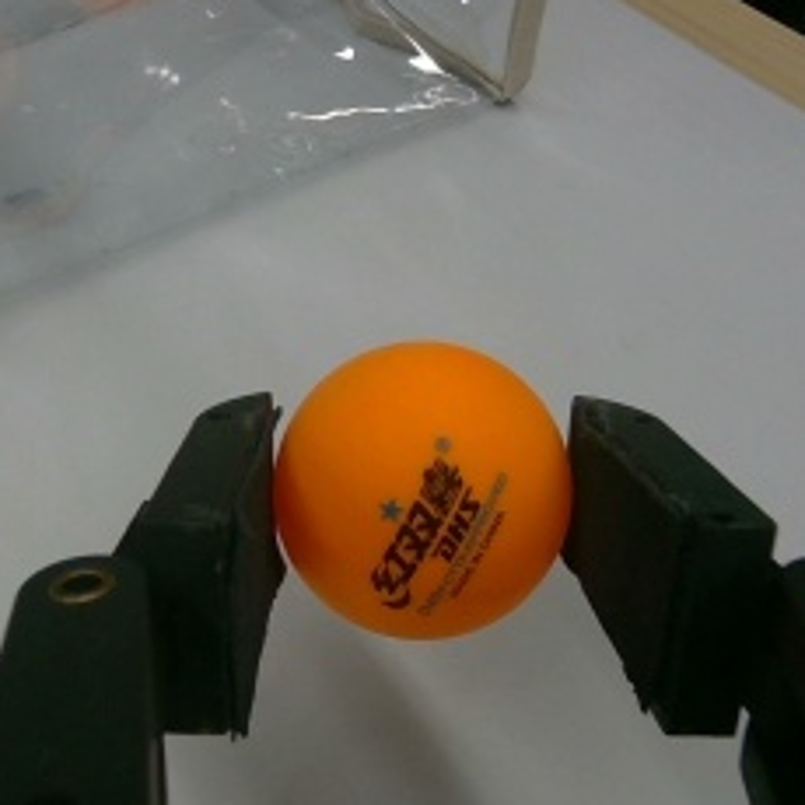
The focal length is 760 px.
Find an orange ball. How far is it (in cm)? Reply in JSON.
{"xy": [418, 474], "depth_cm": 7.2}
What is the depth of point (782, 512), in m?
0.172
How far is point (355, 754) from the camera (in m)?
0.135
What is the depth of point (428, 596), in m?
0.076
